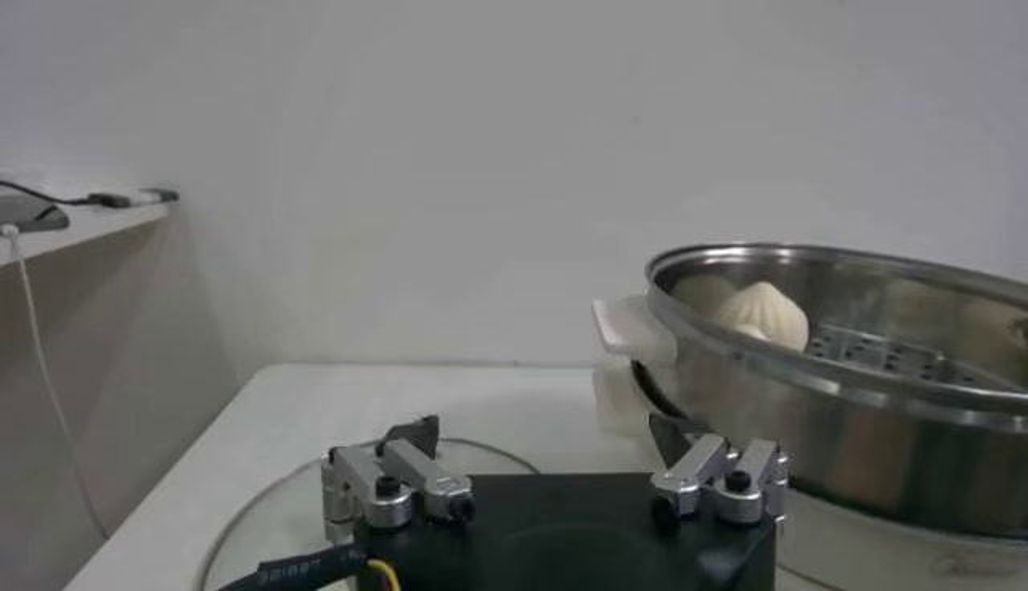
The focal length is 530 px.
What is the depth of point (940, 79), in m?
0.622
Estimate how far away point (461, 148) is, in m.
0.634
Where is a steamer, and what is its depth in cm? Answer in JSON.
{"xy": [836, 376], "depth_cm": 24.6}
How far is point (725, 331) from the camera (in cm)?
28.5
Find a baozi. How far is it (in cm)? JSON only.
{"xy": [763, 313], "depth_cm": 42.6}
